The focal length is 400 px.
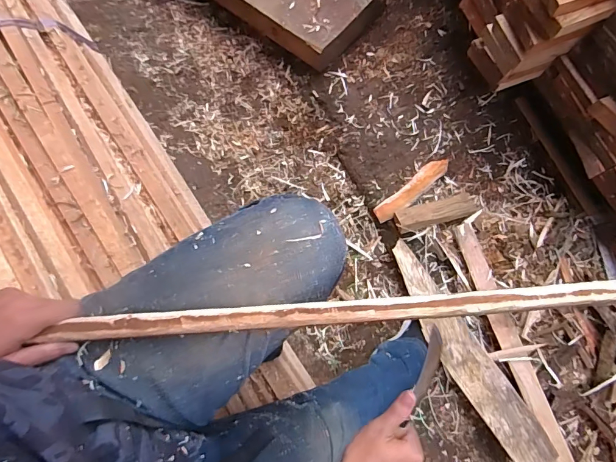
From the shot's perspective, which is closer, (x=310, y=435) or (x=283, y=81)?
(x=310, y=435)

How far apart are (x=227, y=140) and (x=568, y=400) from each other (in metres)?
1.183

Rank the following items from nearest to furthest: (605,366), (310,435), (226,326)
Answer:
(226,326)
(310,435)
(605,366)

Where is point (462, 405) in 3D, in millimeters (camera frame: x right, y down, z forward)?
(410, 463, 1025)

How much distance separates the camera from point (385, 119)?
1178mm

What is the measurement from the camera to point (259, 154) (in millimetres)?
1256

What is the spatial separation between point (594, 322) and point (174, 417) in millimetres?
994

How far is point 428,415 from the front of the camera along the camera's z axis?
1034 millimetres

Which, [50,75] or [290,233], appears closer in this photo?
[290,233]

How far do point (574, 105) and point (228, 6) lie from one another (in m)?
1.079

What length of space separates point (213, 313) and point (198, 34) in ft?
4.218

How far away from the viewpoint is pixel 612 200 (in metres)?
0.846

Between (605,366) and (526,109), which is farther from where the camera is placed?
(526,109)

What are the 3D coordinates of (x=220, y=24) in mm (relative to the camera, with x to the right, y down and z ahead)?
(-300, -723, 1422)

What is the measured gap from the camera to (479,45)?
0.904 metres

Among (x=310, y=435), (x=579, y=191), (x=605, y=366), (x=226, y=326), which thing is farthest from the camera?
(x=579, y=191)

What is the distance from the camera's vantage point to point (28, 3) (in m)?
1.024

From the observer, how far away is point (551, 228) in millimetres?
995

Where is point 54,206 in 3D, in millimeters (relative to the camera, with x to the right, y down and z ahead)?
(-489, -48, 820)

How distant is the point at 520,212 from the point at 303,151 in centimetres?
66.4

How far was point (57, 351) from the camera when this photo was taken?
1.384 feet

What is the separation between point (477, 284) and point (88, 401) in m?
0.903

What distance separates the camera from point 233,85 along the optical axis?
134.4 cm
